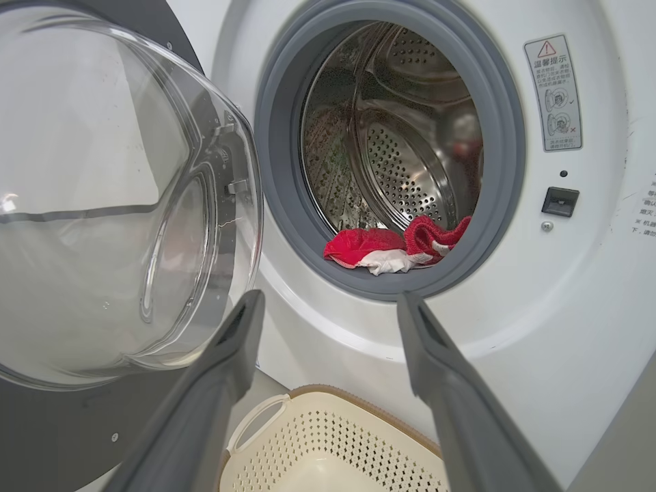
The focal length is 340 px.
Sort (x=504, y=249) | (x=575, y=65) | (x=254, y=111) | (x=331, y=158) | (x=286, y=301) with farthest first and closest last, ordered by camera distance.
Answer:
(x=331, y=158), (x=286, y=301), (x=254, y=111), (x=504, y=249), (x=575, y=65)

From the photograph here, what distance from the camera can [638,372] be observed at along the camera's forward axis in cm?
26.1

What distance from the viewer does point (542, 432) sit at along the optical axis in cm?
33.1

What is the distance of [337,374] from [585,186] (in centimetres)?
39.5

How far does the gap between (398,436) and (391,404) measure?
39 mm

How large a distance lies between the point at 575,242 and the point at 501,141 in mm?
101

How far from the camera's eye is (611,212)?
0.239 m

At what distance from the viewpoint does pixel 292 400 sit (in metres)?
0.483

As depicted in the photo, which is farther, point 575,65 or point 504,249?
point 504,249

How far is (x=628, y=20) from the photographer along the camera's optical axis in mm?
193

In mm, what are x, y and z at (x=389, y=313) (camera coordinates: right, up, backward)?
(76, -86, -426)

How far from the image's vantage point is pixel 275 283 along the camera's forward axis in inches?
20.82

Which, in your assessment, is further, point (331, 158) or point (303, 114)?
point (331, 158)

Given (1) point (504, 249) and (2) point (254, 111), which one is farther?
(2) point (254, 111)

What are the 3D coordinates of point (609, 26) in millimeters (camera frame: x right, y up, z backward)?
(173, 135, -200)

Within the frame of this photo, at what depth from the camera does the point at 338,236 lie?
19.35 inches

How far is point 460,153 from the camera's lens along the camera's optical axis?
64.6 centimetres

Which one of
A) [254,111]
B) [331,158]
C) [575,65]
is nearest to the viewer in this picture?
[575,65]

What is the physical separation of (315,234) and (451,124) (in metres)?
0.354

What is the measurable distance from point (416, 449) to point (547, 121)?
1.293 ft

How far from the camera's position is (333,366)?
508mm

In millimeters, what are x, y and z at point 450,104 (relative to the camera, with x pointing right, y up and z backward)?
(221, 256, -611)

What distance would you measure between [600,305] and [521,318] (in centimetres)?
6.8
